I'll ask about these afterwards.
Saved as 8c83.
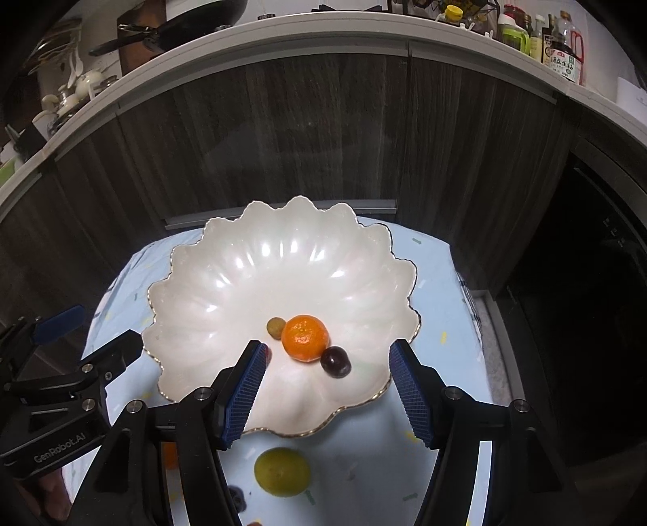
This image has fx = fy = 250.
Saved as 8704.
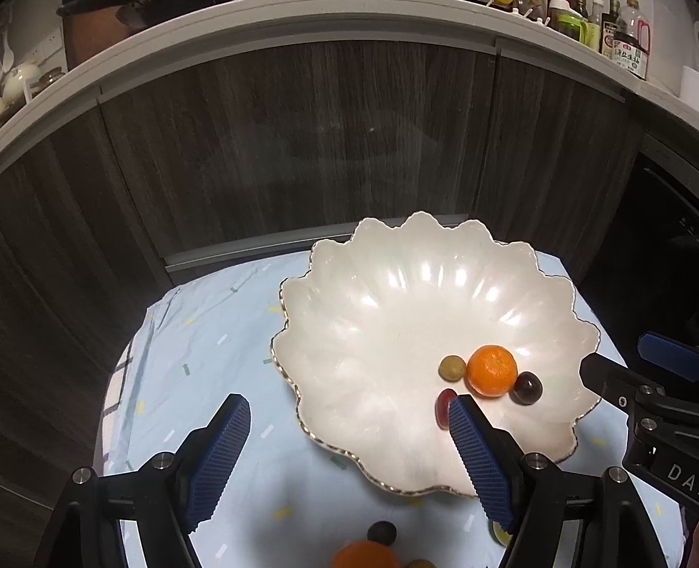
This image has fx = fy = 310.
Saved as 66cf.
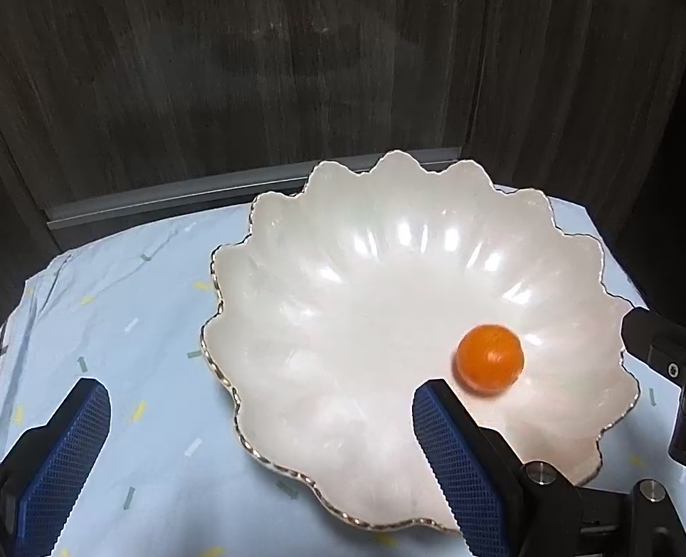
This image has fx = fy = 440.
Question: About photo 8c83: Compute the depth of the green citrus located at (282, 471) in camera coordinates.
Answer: I'd say 146 millimeters.

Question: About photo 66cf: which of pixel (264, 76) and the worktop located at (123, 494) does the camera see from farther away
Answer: Pixel (264, 76) is the more distant one.

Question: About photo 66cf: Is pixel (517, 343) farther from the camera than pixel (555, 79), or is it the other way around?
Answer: The more distant is pixel (555, 79).

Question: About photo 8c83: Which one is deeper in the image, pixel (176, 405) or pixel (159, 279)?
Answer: Pixel (159, 279), I'd say.

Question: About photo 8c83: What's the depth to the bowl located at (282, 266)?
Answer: I'd estimate 324 millimeters.

